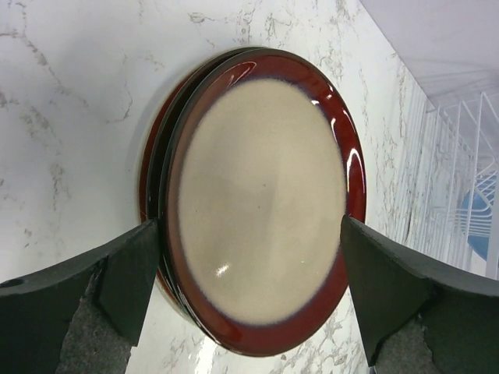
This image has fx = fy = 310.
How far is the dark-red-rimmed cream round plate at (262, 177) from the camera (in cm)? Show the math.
Actual size ≈ 20.5 cm
Opposite edges: (223, 345), (299, 57)
Size in pixels = √((299 − 223)² + (345 − 57)²) = 298 px
Distance from the camera = focal length × actual size ÷ size in pixels = 310 × 20.5 ÷ 298 = 21.3 cm
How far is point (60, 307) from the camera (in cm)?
7.2
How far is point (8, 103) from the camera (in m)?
0.151
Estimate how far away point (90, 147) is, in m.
0.176
